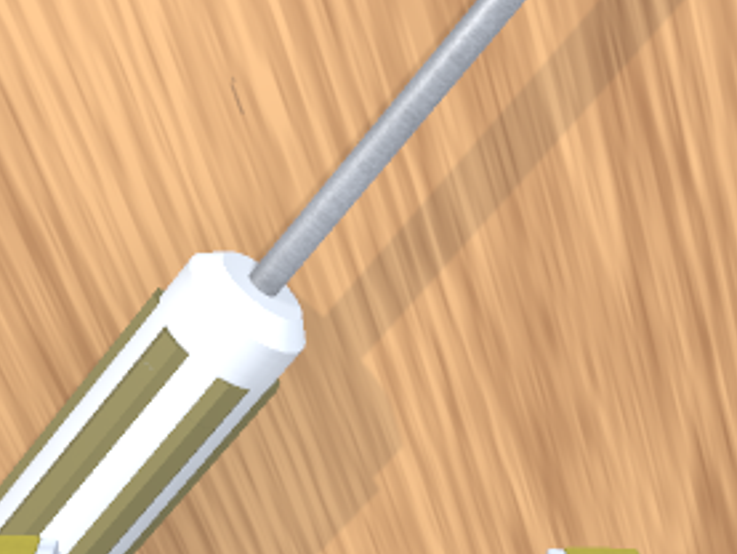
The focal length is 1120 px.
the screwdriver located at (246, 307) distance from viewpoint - 14.1 cm
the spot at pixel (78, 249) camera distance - 15.6 cm
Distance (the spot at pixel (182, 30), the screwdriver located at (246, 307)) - 3.7 cm
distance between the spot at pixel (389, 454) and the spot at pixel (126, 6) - 7.6 cm
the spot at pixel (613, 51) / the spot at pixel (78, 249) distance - 7.7 cm
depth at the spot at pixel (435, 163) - 15.3 cm
